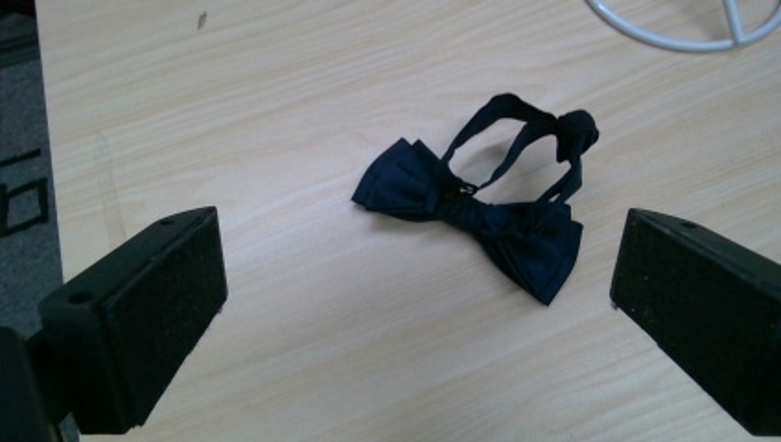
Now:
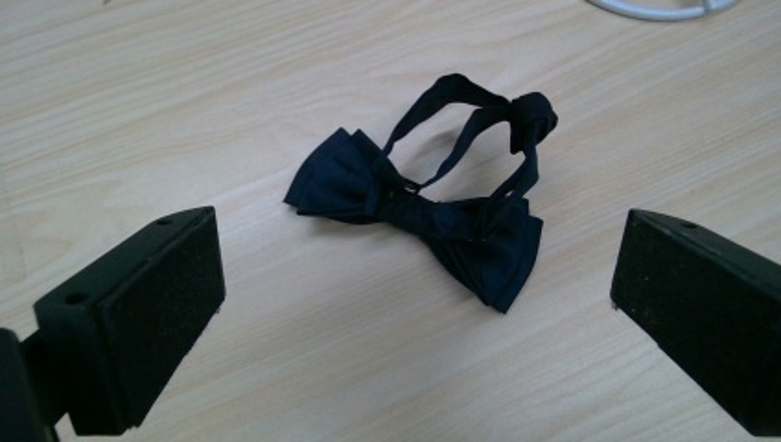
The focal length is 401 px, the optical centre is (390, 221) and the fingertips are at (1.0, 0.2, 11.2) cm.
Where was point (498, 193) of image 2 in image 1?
[544, 198]
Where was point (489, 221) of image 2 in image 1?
[536, 221]
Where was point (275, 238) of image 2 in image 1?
[342, 231]
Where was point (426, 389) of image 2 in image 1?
[471, 372]
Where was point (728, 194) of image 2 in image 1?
[757, 208]
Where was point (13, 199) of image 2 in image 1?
[119, 190]
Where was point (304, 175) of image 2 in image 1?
[371, 177]
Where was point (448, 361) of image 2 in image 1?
[494, 347]
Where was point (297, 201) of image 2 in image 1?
[364, 199]
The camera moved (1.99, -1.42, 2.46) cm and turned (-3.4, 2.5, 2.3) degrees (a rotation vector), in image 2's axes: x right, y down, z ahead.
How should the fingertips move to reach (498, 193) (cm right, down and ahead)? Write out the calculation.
Match in image 1: (544, 198)
Lens distortion: small
Without the rotation = (544, 198) rotated by (3.4, -2.5, -2.3) degrees = (524, 169)
Disparity in x = 524 - 498 = 26 px
Pixels from centre = 524 - 390 = 134 px
Depth = (focal length * move right - pixels from centre * move ahead) / disparity = (401 * 1.99 - 134 * 2.46) / 26 = (797.99 - 329.64) / 26 = 468.35 / 26 = 18.0 cm
Right of the camera = (x - centre x) * depth / focal length = (498 - 390) * 18.0 / 401 = 4.8 cm
Down from the camera = (y - centre y) * depth / focal length = (193 - 221) * 18.0 / 401 = -1.3 cm
From the fingertips = (right, down, depth) - fingertips = (4.8, -1.3, 18.0) - (1.0, 0.2, 11.2) = (3.8, -1.5, 6.8) cm
Is that point where the fingertips would close? no
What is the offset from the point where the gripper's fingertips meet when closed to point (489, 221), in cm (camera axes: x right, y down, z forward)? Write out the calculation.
Match in image 1: (536, 221)
Lens distortion: small
Without the rotation = (536, 221) rotated by (3.4, -2.5, -2.3) degrees = (516, 192)
Disparity in y = 192 - 221 = -29 px
Pixels from centre = 192 - 221 = -29 px
Depth = (focal length * move down - pixels from centre * move ahead) / disparity = (401 * (-1.42) - (-29) * 2.46) / (-29) = (-569.42 - (-71.34)) / (-29) = -498.08 / (-29) = 17.2 cm
Right of the camera = (x - centre x) * depth / focal length = (489 - 390) * 17.2 / 401 = 4.2 cm
Down from the camera = (y - centre y) * depth / focal length = (221 - 221) * 17.2 / 401 = 0.0 cm
From the fingertips = (right, down, depth) - fingertips = (4.2, 0.0, 17.2) - (1.0, 0.2, 11.2) = (3.2, -0.2, 6.0) cm
Is that point where the fingertips would close? no
